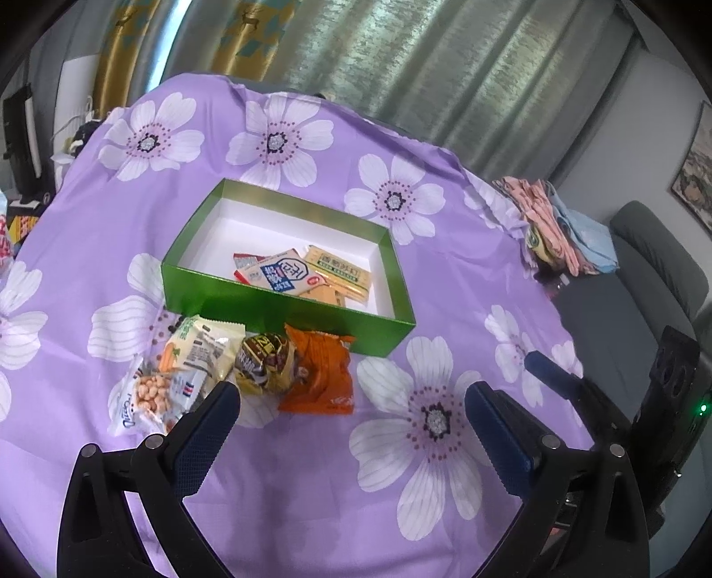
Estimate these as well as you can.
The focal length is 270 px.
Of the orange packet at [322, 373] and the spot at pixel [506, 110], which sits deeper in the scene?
The spot at pixel [506, 110]

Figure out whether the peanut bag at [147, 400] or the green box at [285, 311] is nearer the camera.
The peanut bag

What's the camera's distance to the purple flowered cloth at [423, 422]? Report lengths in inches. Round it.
11 inches

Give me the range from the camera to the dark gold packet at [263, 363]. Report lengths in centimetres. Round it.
22 centimetres

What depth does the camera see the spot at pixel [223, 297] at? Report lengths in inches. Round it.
9 inches

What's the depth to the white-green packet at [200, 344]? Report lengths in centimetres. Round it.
22 centimetres

